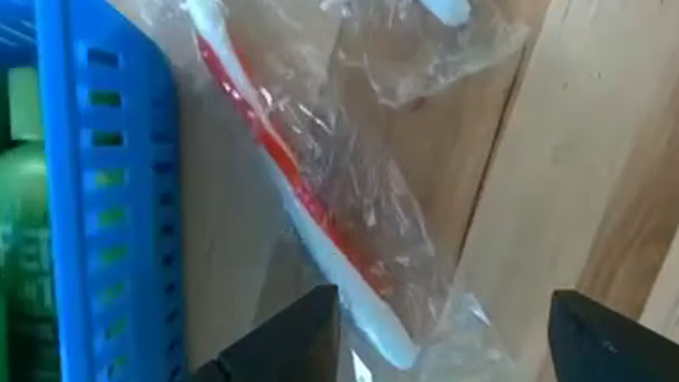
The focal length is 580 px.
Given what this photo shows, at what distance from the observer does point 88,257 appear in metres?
0.10

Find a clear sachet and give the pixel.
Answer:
(335,130)

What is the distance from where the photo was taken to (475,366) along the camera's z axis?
0.443 ft

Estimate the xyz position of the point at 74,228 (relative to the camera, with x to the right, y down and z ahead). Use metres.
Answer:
(-0.041, 0.006, 0.093)

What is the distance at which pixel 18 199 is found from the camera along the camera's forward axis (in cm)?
12.1

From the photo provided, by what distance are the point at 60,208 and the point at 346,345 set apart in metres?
0.07

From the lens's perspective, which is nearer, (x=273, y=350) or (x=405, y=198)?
(x=273, y=350)

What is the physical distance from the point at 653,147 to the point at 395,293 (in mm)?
67

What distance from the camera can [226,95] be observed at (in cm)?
14.3

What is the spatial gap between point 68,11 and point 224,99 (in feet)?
0.17

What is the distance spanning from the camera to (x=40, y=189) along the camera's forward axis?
12.1cm

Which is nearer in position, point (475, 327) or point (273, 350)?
point (273, 350)

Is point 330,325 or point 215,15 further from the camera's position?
point 215,15

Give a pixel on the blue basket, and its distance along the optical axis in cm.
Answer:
(110, 165), 10.6 cm

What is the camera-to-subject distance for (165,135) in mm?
136

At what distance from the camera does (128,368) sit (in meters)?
0.11

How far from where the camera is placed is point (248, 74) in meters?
0.14

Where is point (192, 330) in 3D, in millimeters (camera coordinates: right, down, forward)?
(-37, 35, 148)

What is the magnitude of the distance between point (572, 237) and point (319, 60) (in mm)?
71
